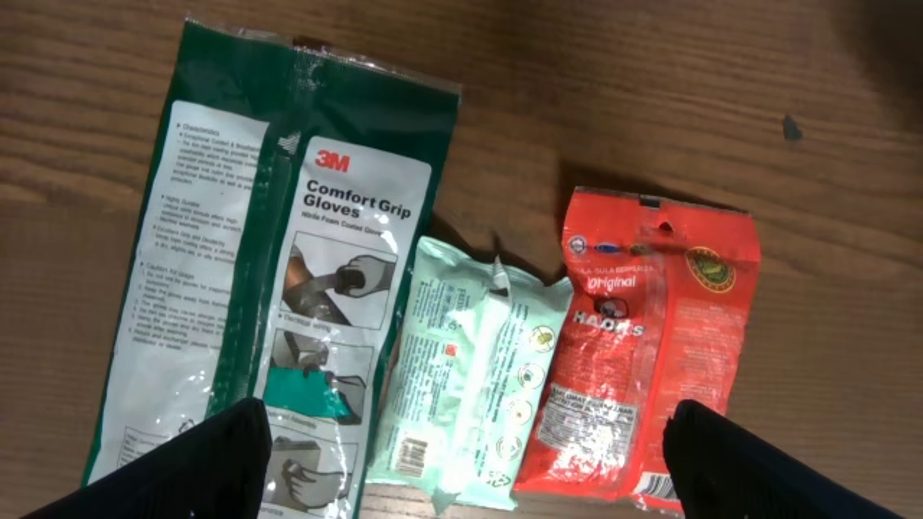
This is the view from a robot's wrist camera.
How far is the fingertip position from the red snack pack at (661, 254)? (Unit: cm) Answer: 17.2
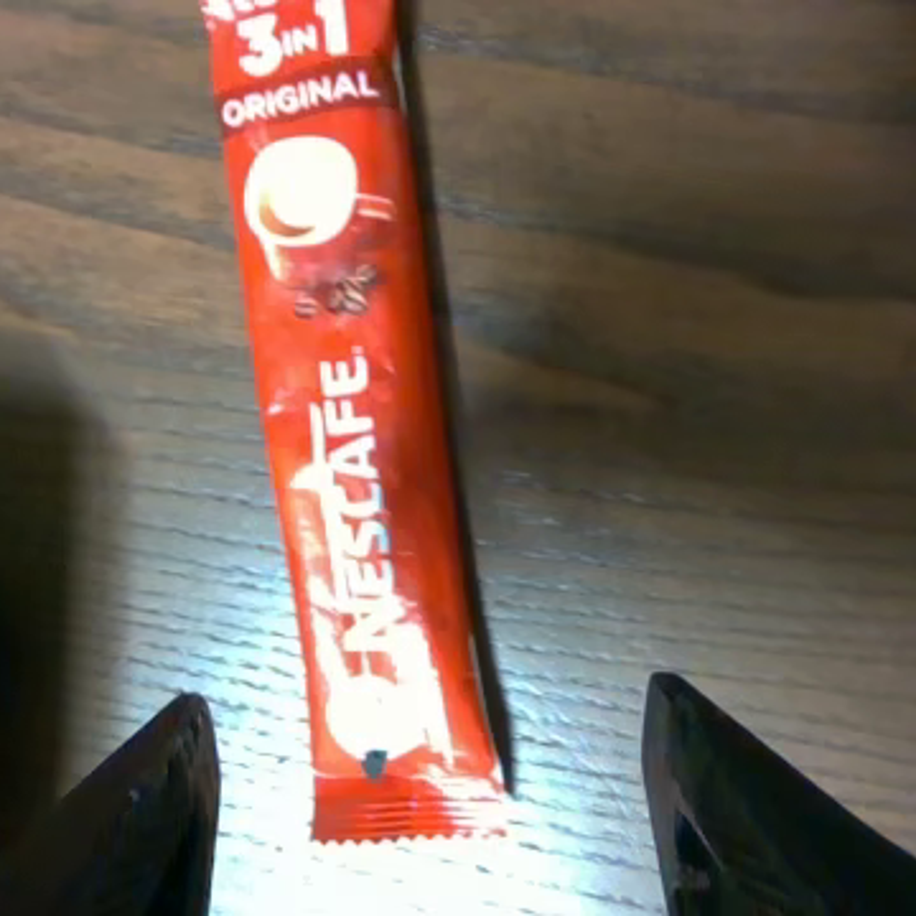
How far is the fingertip position from the red snack pack at (319, 151)? (Unit: cm) Answer: 8.6
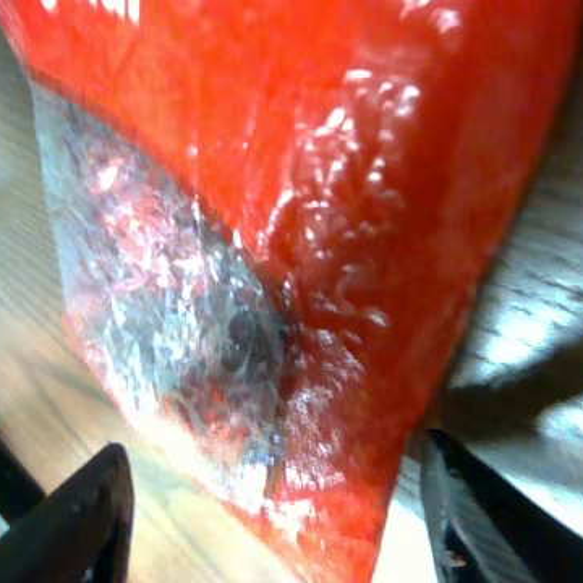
How far is the fingertip position from the red pack? (Unit: cm) Answer: 5.9
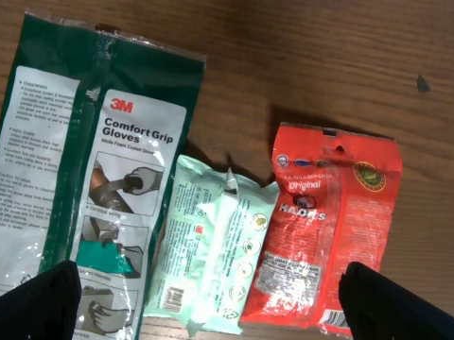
How far is the fingertip position from the bag at (104, 86)? (Unit: cm) Answer: 18.0
